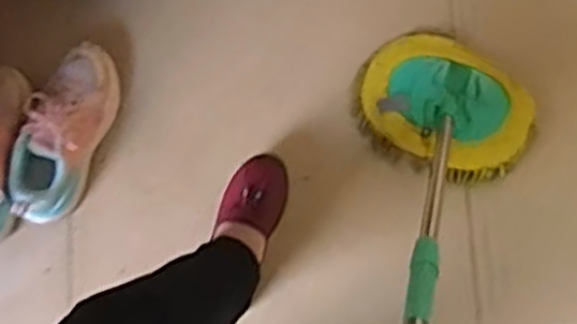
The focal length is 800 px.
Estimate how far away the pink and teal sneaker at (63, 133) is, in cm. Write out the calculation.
Edge pixels: (99, 47), (25, 223)
True size across the line of sight ≈ 27.2 cm
Apparent size = √((99 − 25)² + (223 − 47)²) = 191 px
Distance from the camera = focal length × true size ÷ apparent size = 800 × 27.2 ÷ 191 = 113.9 cm
